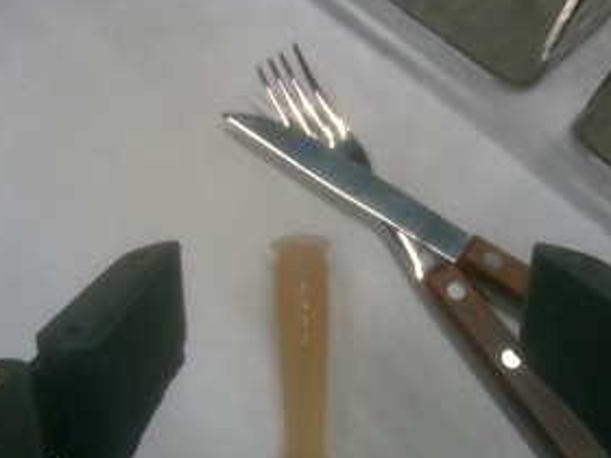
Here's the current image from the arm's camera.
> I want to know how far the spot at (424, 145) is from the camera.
Close to 192 millimetres.
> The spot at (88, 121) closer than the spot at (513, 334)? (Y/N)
N
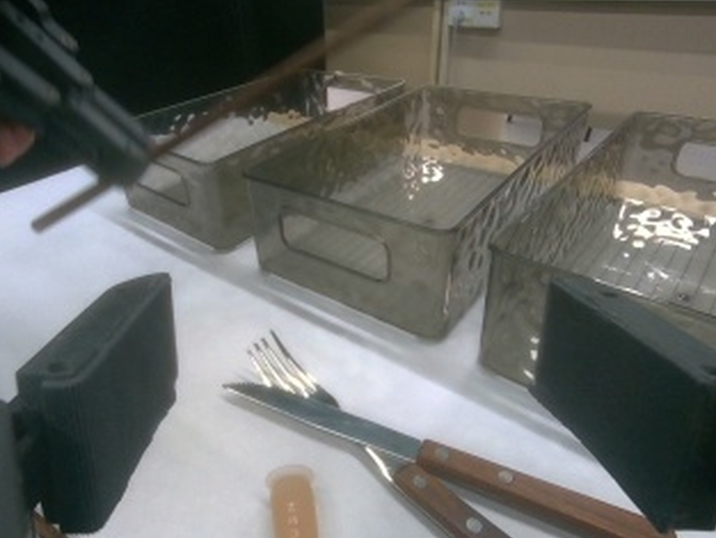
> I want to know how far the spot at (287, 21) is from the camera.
Close to 1038 millimetres.
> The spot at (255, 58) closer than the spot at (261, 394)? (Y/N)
N
